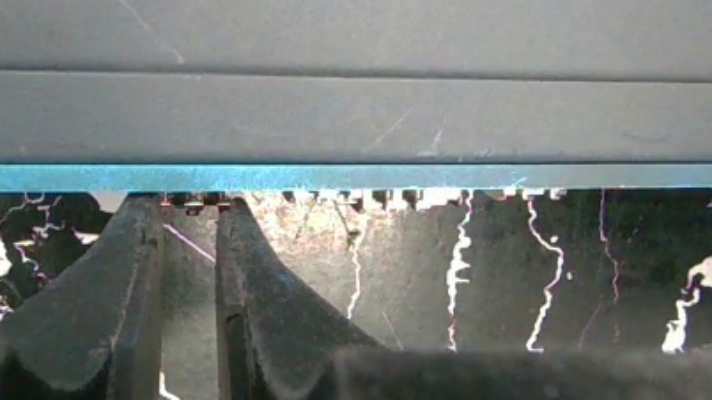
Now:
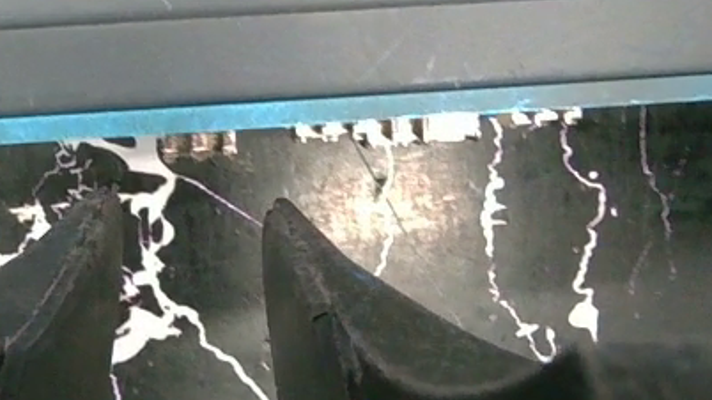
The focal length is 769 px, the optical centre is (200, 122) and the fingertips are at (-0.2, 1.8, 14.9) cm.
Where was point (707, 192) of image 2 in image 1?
[654, 260]
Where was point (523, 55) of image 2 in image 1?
[525, 134]
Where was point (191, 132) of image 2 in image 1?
[191, 191]
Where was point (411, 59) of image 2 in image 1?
[419, 131]
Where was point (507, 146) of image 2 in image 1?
[477, 206]
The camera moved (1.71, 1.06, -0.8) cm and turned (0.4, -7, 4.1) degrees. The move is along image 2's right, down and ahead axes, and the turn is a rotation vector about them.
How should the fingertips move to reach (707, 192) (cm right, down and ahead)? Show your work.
Match in image 1: (654, 260)
Lens distortion: small
With the camera's turn undone = (654, 260) rotated by (-0.4, 7, -4.1) degrees = (802, 239)
Parallax in x = 802 − 707 = 95 px
Pixels from centre = 802 − 200 = 602 px
Depth = (focal length × move right − pixels from centre × move ahead) / parallax = (769 × 1.71 − 602 × (-0.8)) / 95 = (1314.99 − (-481.6)) / 95 = 1796.59 / 95 = 18.9 cm
Right of the camera ≈ 12.7 cm
Down from the camera ≈ 1.7 cm
From the fingertips = (right, down, depth) − fingertips = (12.7, 1.7, 18.9) − (-0.2, 1.8, 14.9) = (12.9, -0.1, 4.0) cm
If I closed now, would that point be between the fingertips? no
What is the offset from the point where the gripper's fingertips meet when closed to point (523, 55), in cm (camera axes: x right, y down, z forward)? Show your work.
Match in image 1: (525, 134)
Lens distortion: small
With the camera's turn undone = (525, 134) rotated by (-0.4, 7, -4.1) degrees = (643, 112)
Parallax in x = 643 − 523 = 120 px
Pixels from centre = 643 − 200 = 443 px
Depth = (focal length × move right − pixels from centre × move ahead) / parallax = (769 × 1.71 − 443 × (-0.8)) / 120 = (1314.99 − (-354.4)) / 120 = 1669.39 / 120 = 13.9 cm
Right of the camera = (x − centre x) × depth / focal length = (523 − 200) × 13.9 / 769 = 5.8 cm
Down from the camera = (y − centre y) × depth / focal length = (55 − 122) × 13.9 / 769 = -1.2 cm
From the fingertips = (right, down, depth) − fingertips = (5.8, -1.2, 13.9) − (-0.2, 1.8, 14.9) = (6.0, -3.0, -1.0) cm
If I closed now, would that point be between the fingertips? no
